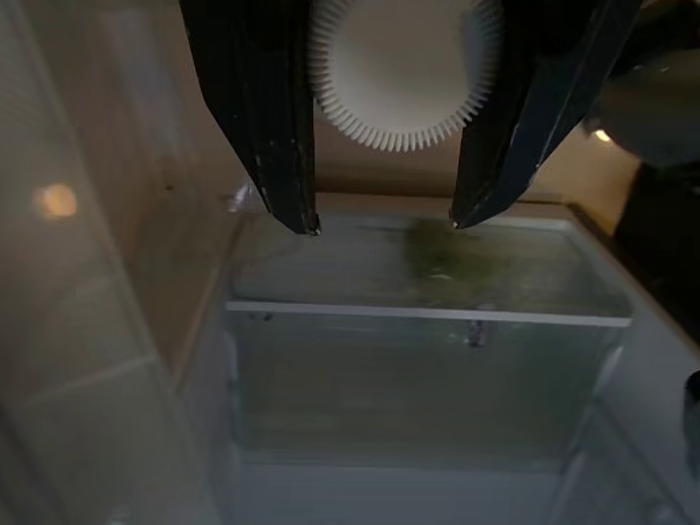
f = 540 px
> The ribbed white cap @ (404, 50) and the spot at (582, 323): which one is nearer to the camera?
the ribbed white cap @ (404, 50)
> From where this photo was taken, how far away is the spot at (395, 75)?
7.9 centimeters
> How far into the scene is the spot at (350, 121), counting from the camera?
8.4 centimeters
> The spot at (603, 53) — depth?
7.0 centimeters
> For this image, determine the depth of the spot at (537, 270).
64.1 centimeters
